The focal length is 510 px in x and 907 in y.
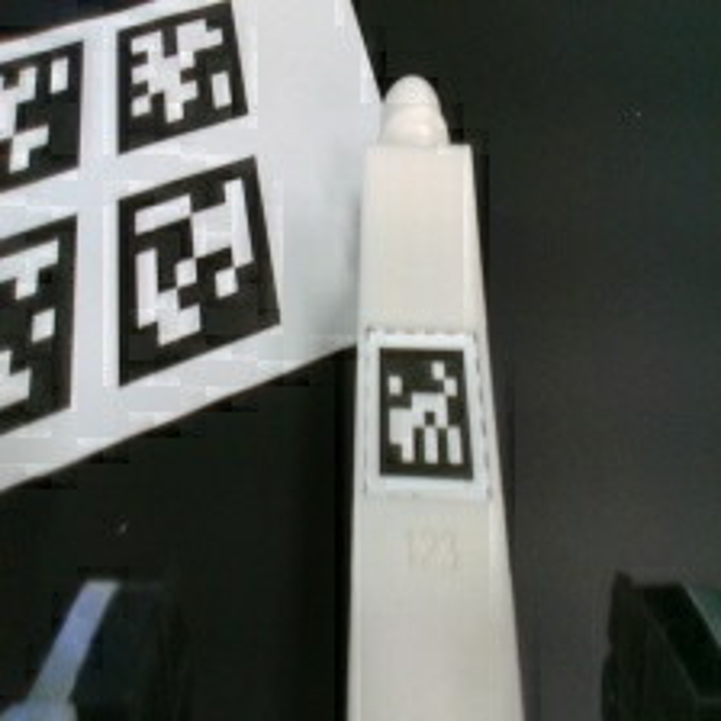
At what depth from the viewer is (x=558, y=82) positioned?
0.667 feet

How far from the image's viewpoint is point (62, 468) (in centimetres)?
13.9

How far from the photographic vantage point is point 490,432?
0.361 feet

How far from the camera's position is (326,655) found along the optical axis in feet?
0.40

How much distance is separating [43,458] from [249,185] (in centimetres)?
8.0

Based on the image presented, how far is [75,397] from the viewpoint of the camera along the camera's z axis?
14.8 centimetres

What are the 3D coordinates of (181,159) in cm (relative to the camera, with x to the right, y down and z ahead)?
(-6.7, -4.0, 18.5)

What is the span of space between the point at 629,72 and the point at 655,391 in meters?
0.09

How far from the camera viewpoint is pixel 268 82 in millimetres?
203

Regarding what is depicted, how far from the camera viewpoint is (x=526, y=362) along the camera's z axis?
153 mm

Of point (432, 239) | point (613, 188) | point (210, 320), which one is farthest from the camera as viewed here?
point (613, 188)

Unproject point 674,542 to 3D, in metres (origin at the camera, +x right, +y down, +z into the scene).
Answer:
(0.080, 0.027, 0.132)

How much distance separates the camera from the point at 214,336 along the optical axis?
156mm

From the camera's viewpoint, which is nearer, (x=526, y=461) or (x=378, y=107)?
(x=526, y=461)

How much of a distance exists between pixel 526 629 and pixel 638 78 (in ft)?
0.48

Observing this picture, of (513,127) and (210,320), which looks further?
(513,127)

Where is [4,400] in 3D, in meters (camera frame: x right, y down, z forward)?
(-0.104, 0.007, 0.147)

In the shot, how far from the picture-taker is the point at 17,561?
0.13 m

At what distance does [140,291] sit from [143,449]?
0.114 feet

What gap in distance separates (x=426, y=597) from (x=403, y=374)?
0.03 m

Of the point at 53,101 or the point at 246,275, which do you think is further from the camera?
the point at 53,101

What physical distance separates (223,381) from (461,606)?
0.275 feet

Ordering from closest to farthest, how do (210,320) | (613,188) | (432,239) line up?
(432,239) → (210,320) → (613,188)
